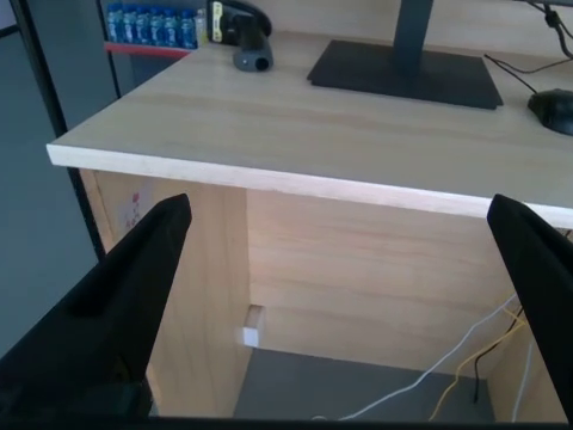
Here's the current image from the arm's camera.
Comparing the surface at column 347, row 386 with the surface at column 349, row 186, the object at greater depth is the surface at column 347, row 386.
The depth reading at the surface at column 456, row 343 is 110.6 centimetres.
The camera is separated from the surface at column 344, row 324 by 113.7 centimetres.
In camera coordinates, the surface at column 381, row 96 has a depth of 47.4 centimetres.
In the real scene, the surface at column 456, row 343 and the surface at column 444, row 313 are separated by 13.3 centimetres, point to point.
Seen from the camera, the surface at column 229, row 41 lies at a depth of 60.9 centimetres.
